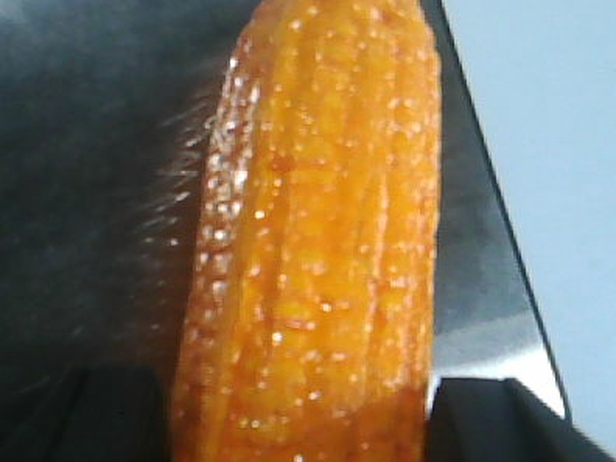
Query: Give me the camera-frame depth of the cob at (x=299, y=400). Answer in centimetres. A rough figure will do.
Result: Around 10 cm.
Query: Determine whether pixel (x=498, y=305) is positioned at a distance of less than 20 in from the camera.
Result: Yes.
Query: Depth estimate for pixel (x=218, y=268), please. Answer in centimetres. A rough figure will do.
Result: Around 11 cm.
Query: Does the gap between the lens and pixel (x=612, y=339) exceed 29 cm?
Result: No.
